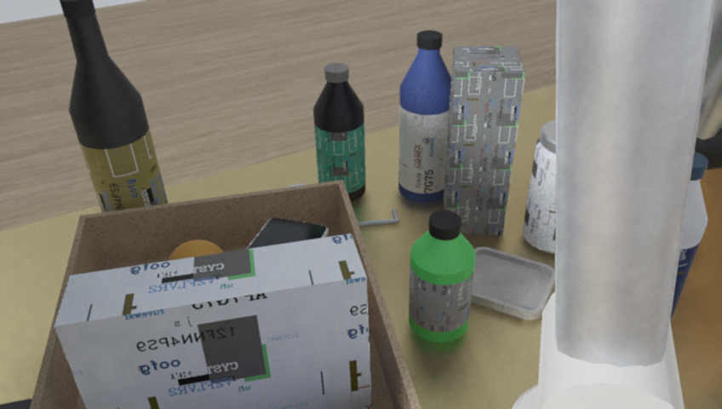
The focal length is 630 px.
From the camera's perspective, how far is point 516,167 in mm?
902

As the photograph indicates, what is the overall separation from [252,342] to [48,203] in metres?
2.295

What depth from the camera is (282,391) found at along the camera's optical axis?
520mm

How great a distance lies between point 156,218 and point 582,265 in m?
0.503

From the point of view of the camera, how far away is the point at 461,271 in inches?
23.12

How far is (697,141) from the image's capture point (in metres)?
0.676

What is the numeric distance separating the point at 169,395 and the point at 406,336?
0.817ft

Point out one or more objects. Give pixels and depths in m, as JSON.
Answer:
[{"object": "bottle", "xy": [424, 122], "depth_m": 0.767}, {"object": "hex key", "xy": [381, 221], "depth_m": 0.797}, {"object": "tray", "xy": [511, 283], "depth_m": 0.702}]

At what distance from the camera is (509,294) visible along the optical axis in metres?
0.688

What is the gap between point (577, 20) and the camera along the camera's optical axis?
301mm

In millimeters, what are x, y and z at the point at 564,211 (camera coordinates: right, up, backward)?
(120, -4, -371)

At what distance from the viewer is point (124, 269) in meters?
0.496

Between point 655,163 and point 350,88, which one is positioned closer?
point 655,163

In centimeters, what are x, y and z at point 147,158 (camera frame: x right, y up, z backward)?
(-24.1, 5.2, -70.8)

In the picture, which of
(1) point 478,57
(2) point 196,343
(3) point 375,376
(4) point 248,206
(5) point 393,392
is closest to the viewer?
(2) point 196,343

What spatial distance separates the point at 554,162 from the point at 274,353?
0.367 m

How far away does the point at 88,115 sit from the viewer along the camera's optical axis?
0.651 meters

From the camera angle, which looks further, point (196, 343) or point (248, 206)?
point (248, 206)
